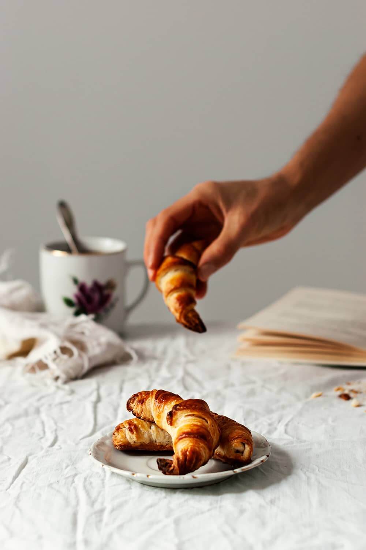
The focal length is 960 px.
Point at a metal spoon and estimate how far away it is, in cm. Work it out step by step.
Location: (68, 228)
Edges: (59, 200), (78, 253)
Size in the image = √((78 − 59)² + (253 − 200)²) = 56 px
Actual size ≈ 6.7 cm
Distance from the camera = focal length × actual size ÷ size in the image = 960 × 6.7 ÷ 56 = 114.9 cm
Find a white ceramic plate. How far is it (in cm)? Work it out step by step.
Location: (155, 478)
Edges: (89, 455), (264, 461)
Size in the image = √((264 − 89)² + (461 − 455)²) = 175 px
Actual size ≈ 12.6 cm
Distance from the camera = focal length × actual size ÷ size in the image = 960 × 12.6 ÷ 175 = 69.1 cm
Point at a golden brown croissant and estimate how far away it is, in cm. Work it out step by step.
Location: (163, 441)
Edges: (113, 434), (252, 443)
Size in the image = √((252 − 113)² + (443 − 434)²) = 139 px
Actual size ≈ 10.3 cm
Distance from the camera = focal length × actual size ÷ size in the image = 960 × 10.3 ÷ 139 = 71.1 cm
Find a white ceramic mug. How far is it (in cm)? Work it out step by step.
Location: (89, 281)
Edges: (40, 268), (144, 295)
Size in the image = √((144 − 40)² + (295 − 268)²) = 107 px
Actual size ≈ 12.1 cm
Distance from the camera = focal length × actual size ÷ size in the image = 960 × 12.1 ÷ 107 = 108.6 cm
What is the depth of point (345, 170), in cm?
105.7
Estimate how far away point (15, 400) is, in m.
0.866
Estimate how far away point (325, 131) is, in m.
1.037
